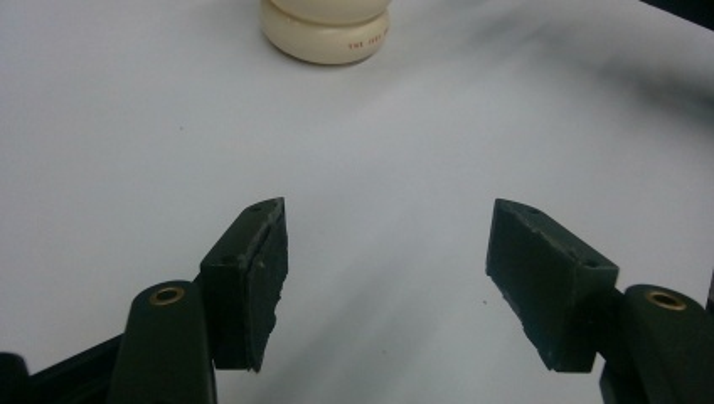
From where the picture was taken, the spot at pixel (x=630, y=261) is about 21.9 centimeters away.
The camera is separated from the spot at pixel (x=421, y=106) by 27.2 centimeters.
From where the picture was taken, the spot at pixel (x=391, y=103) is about 26.9 centimeters away.
